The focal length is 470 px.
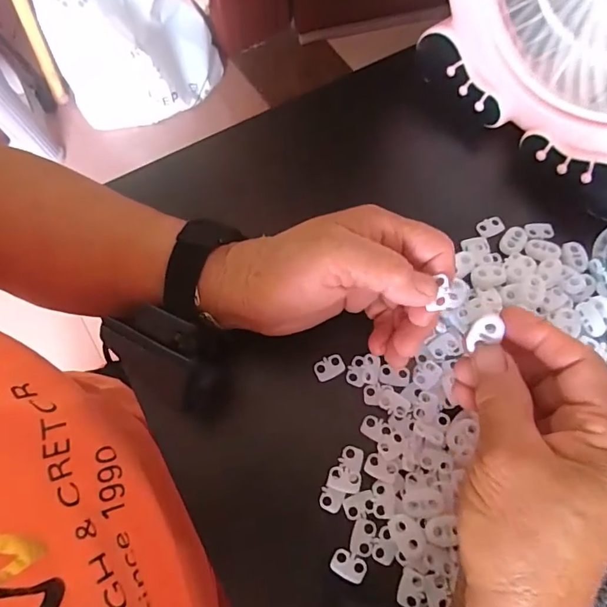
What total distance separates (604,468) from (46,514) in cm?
22.7

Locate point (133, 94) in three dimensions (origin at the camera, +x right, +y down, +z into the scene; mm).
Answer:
(-467, -574, 1282)

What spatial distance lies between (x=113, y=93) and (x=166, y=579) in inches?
53.25

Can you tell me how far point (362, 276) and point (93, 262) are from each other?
15.3 cm

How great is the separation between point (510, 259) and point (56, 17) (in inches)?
46.30

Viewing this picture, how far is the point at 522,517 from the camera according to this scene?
176mm

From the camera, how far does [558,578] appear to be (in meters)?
0.17

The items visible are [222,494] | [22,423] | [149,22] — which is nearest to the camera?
[22,423]

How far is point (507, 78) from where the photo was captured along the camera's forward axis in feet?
1.06

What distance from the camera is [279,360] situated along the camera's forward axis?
24.99 inches

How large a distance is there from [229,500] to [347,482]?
0.38m

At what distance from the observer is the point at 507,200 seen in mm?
376

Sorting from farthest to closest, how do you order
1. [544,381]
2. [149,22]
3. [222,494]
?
[149,22], [222,494], [544,381]

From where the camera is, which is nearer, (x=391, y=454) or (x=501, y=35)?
(x=391, y=454)

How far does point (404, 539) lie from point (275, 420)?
38.2 cm

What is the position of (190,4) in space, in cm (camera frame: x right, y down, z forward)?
(-31.4, -82.7, 129.0)

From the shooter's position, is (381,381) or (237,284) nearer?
(237,284)

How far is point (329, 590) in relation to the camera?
0.51 meters

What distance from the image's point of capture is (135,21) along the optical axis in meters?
1.24

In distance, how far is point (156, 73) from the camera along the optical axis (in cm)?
119.8

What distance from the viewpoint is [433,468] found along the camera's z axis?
267 mm

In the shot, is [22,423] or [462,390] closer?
[22,423]

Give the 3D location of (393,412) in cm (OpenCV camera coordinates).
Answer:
(5.4, 6.5, 27.9)
